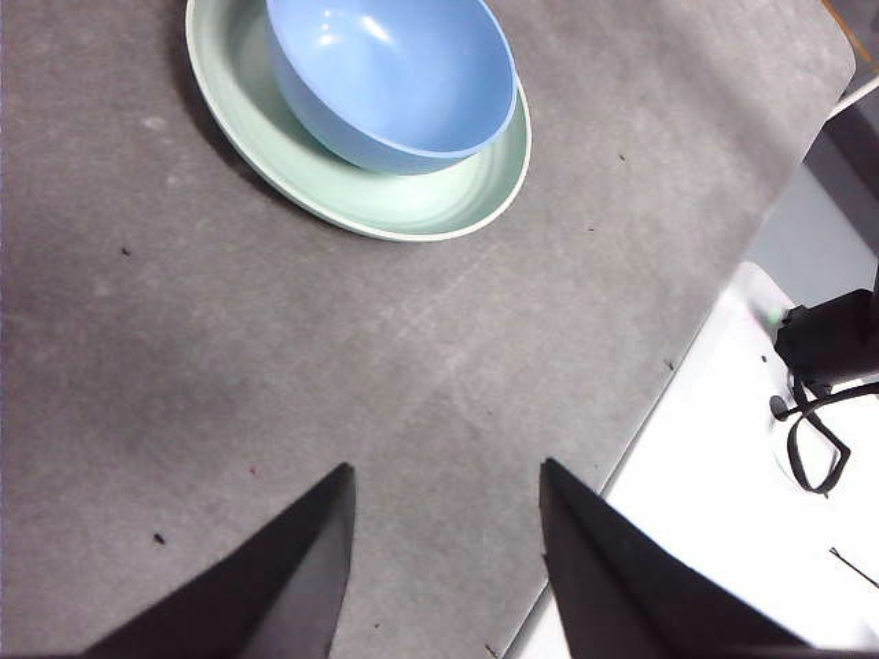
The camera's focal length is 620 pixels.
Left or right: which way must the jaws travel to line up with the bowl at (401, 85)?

left

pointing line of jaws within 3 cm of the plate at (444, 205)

Yes.

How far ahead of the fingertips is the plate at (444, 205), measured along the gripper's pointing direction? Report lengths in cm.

26.4

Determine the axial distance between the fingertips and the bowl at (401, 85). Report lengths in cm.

30.3

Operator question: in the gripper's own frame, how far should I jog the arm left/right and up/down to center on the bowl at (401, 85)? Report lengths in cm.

3.0 to the left / 7.7 up

